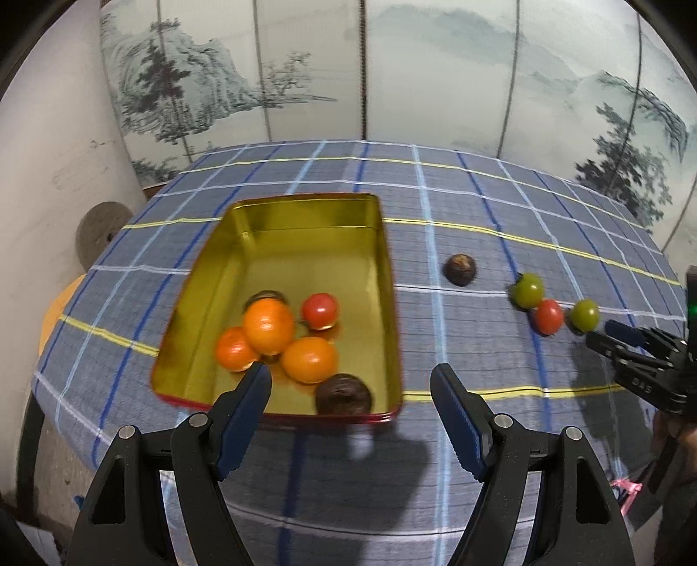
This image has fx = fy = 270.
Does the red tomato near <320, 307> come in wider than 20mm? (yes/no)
yes
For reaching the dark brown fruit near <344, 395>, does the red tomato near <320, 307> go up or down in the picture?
down
